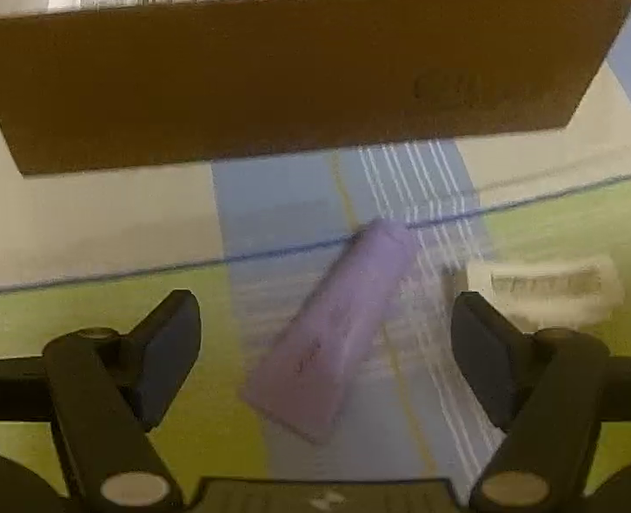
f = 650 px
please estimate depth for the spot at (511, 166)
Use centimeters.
It's about 38.0 centimeters away.
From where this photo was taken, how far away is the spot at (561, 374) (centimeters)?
It's 8.9 centimeters away.
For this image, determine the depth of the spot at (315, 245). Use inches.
Roughly 13.6 inches.
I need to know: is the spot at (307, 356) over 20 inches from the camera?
no
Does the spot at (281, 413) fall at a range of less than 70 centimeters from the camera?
yes
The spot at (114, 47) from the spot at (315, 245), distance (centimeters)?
It comes to 14.6 centimeters.
